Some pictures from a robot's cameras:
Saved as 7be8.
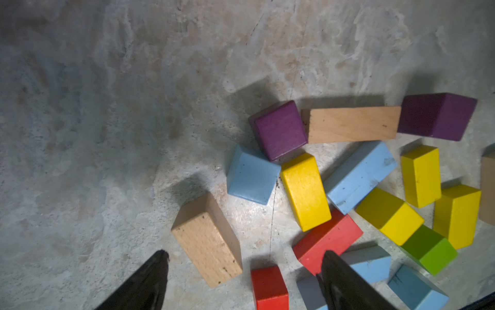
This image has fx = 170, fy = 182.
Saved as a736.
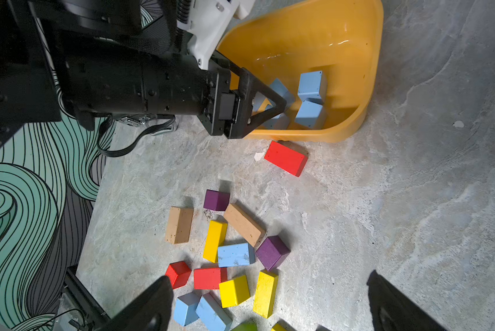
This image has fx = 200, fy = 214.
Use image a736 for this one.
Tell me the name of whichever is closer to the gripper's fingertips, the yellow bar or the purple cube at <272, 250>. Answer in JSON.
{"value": "purple cube"}

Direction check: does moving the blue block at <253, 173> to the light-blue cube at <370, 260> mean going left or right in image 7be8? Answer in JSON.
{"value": "right"}

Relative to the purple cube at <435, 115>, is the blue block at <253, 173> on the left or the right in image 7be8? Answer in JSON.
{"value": "left"}

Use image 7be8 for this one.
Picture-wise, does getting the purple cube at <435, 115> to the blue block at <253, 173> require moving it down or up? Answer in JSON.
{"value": "down"}

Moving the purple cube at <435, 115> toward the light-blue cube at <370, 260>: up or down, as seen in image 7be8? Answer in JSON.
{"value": "down"}

